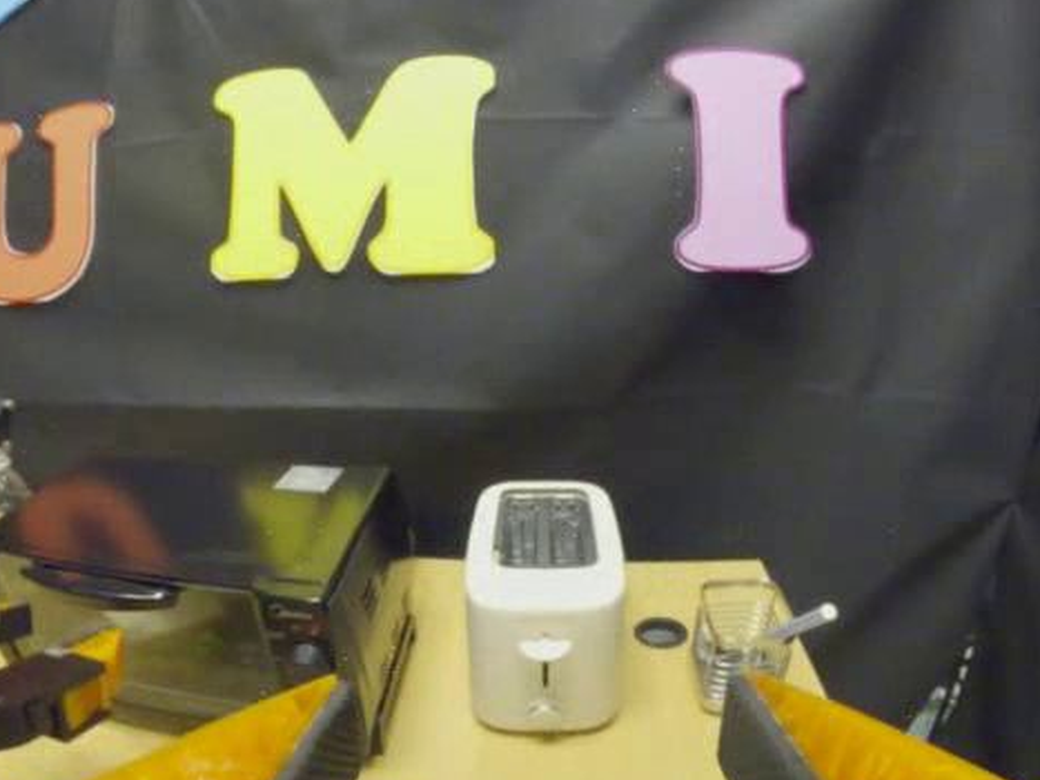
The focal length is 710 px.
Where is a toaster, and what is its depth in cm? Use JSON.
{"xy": [542, 527], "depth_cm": 57.7}
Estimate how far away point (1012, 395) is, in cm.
76.0
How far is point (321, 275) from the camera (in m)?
0.79
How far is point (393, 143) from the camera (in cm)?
74.7
